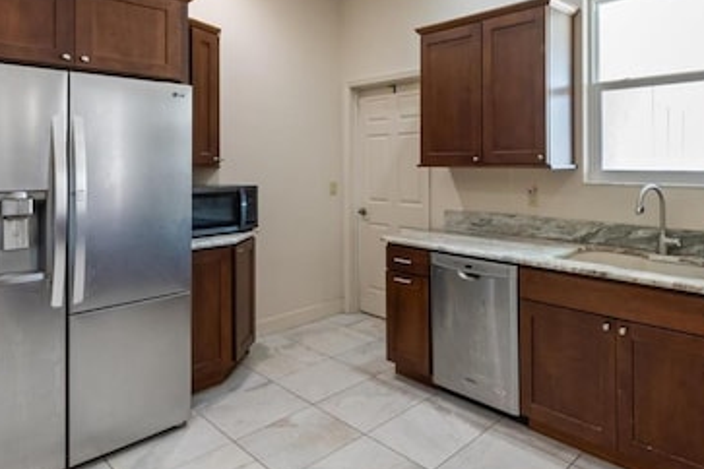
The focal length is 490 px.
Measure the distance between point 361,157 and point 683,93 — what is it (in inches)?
109

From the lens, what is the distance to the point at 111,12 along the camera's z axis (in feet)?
8.34

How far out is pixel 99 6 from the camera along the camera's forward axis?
8.24ft

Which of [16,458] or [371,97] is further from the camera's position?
[371,97]

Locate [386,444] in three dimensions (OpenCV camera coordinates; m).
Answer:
(0.21, 1.03, 2.65)

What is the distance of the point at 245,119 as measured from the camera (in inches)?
157

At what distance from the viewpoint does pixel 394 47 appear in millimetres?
3947

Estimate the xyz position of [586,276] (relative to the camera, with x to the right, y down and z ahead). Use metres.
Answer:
(1.11, 0.20, 2.18)

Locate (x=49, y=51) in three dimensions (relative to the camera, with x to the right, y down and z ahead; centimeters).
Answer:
(-131, -84, 243)

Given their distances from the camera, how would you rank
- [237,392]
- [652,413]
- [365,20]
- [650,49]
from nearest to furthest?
1. [652,413]
2. [650,49]
3. [237,392]
4. [365,20]

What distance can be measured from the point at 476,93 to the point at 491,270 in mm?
1131

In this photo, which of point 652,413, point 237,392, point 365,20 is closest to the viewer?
point 652,413

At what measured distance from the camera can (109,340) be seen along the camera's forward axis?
2.69 m

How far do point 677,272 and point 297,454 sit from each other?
2.06 metres

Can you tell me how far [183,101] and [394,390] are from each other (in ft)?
6.78

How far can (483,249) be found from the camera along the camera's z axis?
2.73 metres

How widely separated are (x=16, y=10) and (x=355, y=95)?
2.59 m

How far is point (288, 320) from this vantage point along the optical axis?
14.5 feet

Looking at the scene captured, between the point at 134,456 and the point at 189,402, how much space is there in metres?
0.31

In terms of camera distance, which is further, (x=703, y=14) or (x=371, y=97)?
(x=371, y=97)

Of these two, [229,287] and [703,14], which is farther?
[229,287]

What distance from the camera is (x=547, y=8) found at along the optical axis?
8.19ft

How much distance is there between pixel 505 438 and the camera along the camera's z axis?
2.58 meters
